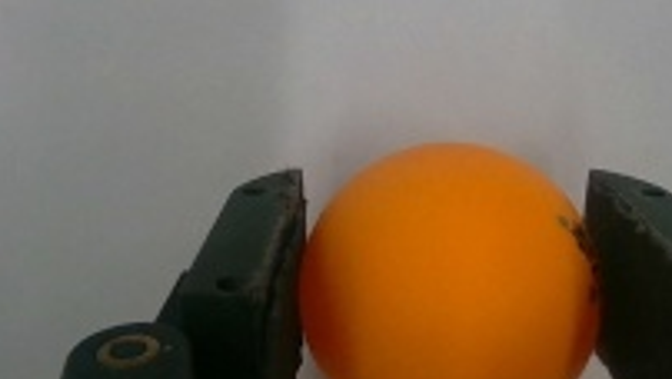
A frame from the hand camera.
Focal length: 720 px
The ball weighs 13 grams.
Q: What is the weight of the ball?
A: 13 grams
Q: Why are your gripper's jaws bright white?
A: They aren't white; your gripper's jaws are dark.
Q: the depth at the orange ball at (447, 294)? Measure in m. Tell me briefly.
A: The depth is 0.073m.
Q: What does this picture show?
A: An orange ball sits between the two dark jaws of your gripper, against a plain greyish-white background.
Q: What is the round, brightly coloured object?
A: It's an orange ball.
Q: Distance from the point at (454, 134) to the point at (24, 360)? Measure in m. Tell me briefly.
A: ~0.083m
